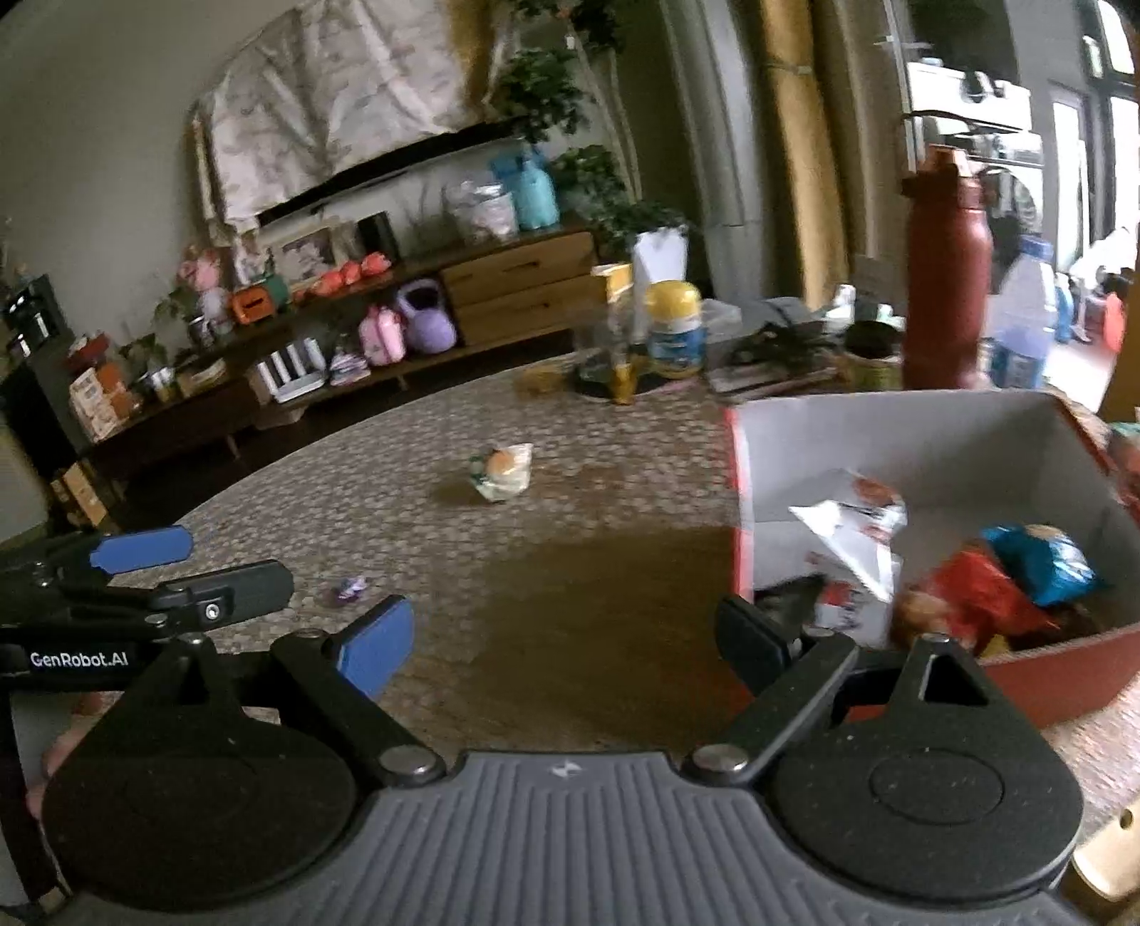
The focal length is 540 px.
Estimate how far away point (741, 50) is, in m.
1.16
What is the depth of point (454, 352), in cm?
177.2
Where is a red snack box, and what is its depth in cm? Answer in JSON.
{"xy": [927, 442], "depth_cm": 32.7}
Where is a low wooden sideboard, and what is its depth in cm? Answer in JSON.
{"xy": [524, 282], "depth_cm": 164.6}
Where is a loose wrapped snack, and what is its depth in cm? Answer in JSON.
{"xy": [503, 471], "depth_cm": 50.1}
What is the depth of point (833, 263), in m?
1.44
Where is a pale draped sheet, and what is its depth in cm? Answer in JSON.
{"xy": [335, 93], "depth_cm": 134.7}
